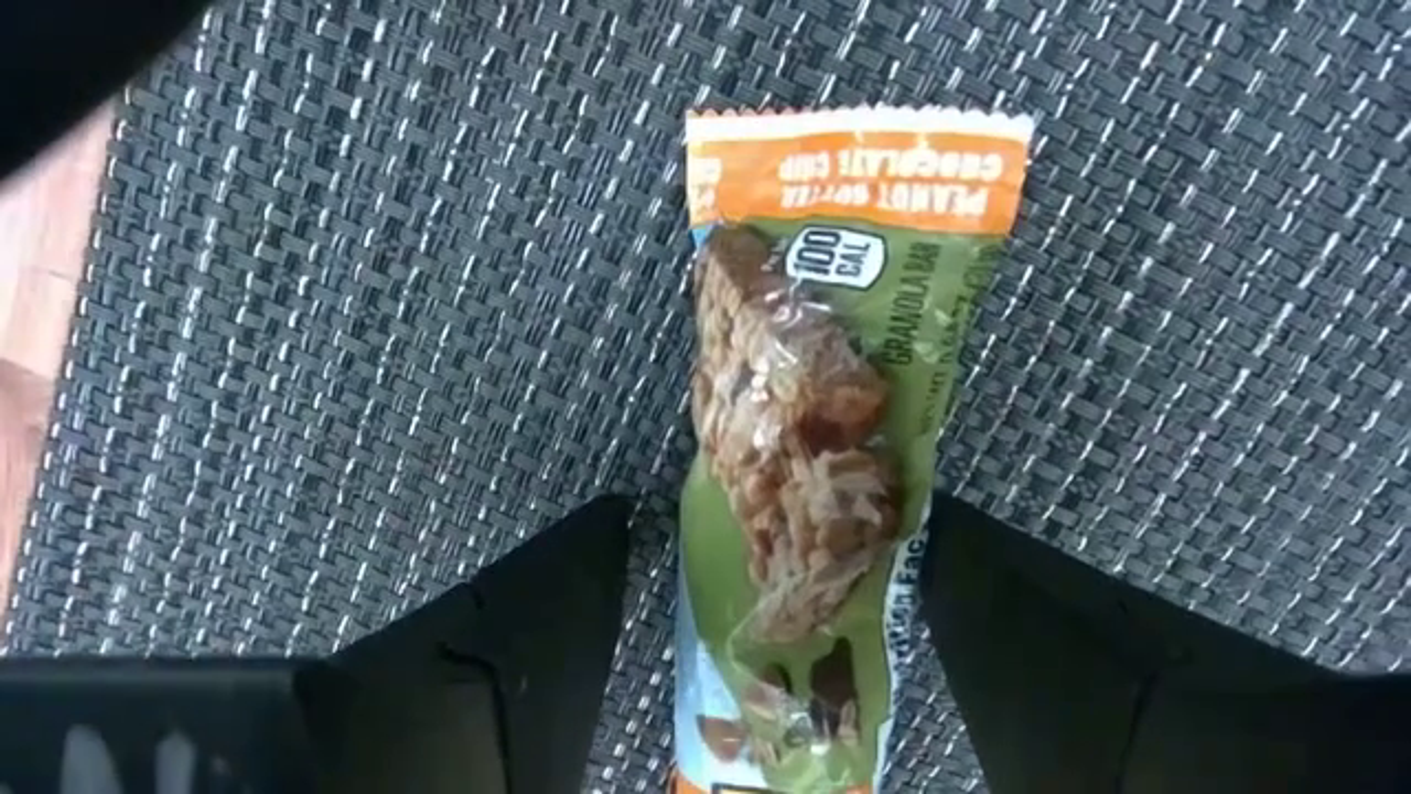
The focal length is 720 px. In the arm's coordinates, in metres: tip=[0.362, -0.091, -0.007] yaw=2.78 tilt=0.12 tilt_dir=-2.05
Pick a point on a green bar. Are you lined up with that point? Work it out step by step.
Green bar: pixel (827, 442)
Going straight down, the gripper lands at: (776, 528)
Offset right in the image: about 0.004 m
Offset up in the image: about 0.019 m
Image right, in the arm's axes = (cos(yaw), sin(yaw)) = (cos(2.78), sin(2.78)) = (-0.935, 0.354)
Image up, in the arm's axes = (-sin(yaw), cos(yaw)) = (-0.354, -0.935)
Move = offset right * image right + offset up * image up = 0.004 * (-0.935, 0.354) + 0.019 * (-0.354, -0.935) = (-0.010, -0.016) m
New position = tip + move = (0.362, -0.091) + (-0.010, -0.016) = (0.352, -0.107) m
Distance to move = sqrt((-0.010)^2 + (-0.016)^2) = 0.019 m
Lined up (within 0.02 m)? 0.019 < 0.02, so yes
